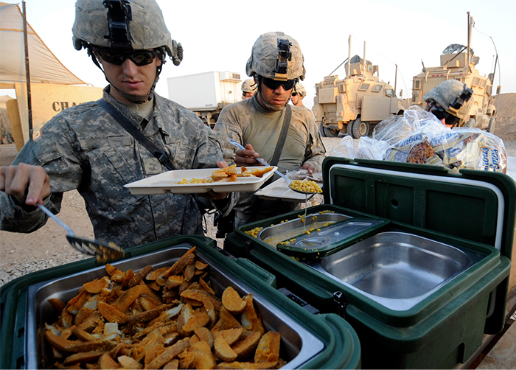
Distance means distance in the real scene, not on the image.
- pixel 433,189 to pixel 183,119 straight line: 26.2 in
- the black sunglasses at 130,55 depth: 33.9 in
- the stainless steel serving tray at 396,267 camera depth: 31.5 in
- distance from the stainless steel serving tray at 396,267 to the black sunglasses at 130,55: 30.9 in
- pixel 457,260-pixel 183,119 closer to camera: pixel 457,260
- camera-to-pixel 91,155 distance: 34.3 in
